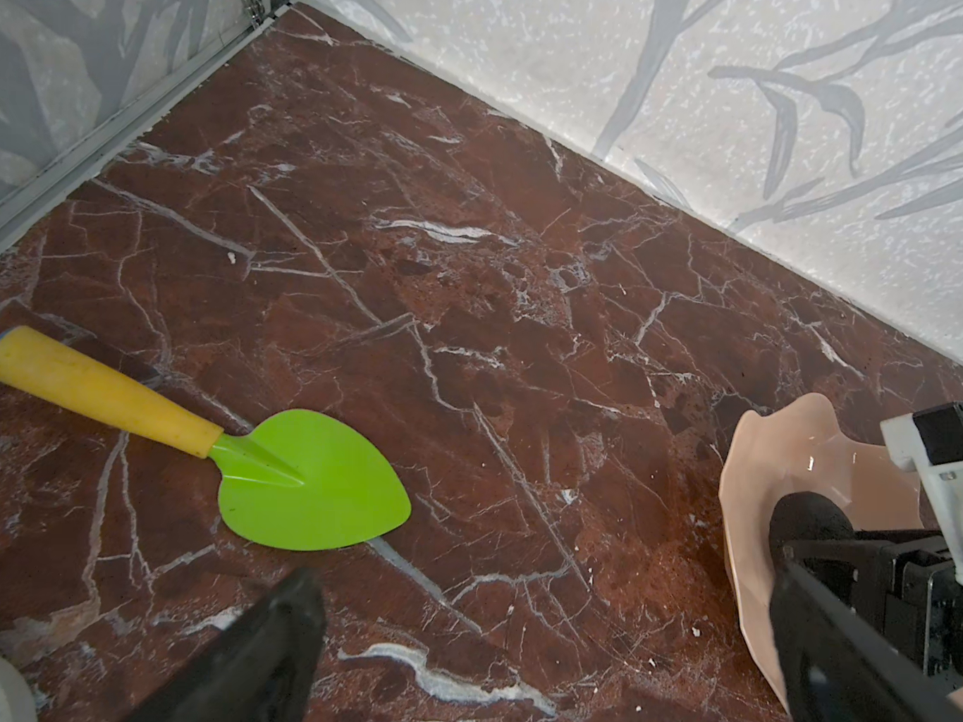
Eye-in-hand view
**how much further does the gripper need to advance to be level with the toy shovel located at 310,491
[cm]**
roughly 14.4 cm

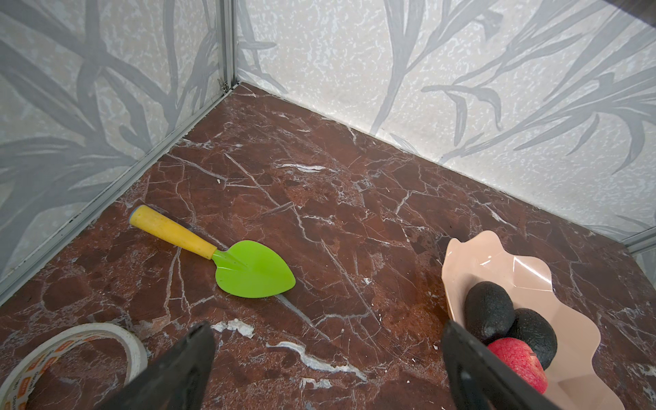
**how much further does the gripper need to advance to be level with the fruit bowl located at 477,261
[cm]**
roughly 24.7 cm

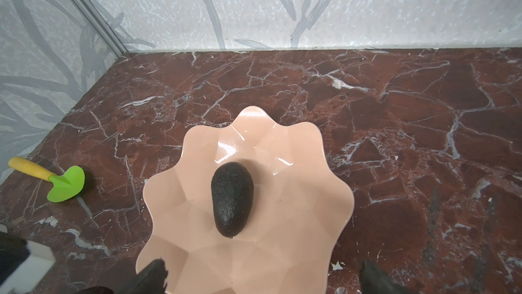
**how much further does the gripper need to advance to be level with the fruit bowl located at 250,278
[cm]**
roughly 7.8 cm

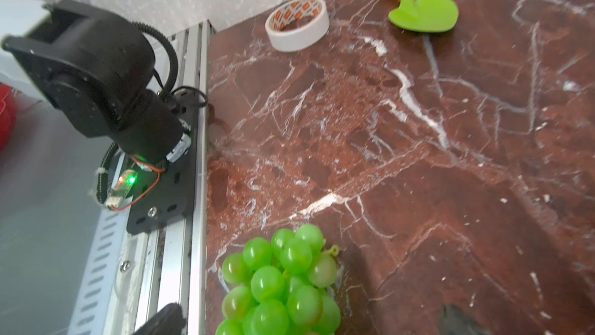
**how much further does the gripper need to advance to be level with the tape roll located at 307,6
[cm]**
roughly 40.4 cm

